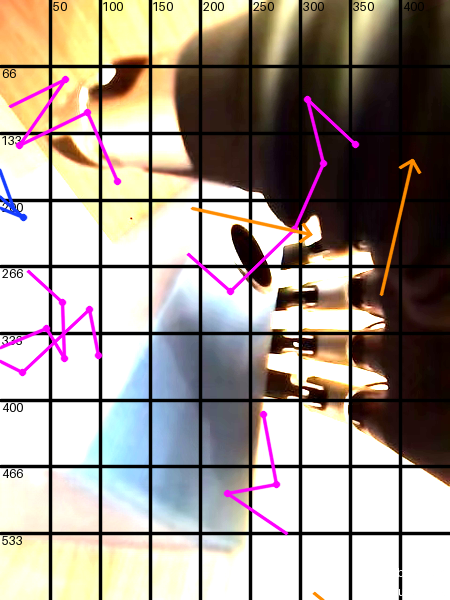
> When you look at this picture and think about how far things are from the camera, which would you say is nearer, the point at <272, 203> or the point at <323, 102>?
The point at <323, 102>, by the look of it.
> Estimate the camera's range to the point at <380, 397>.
It's about 11.1 centimeters away.
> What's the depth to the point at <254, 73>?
I'd say 5.8 centimeters.
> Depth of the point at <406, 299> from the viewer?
Close to 6.6 centimeters.
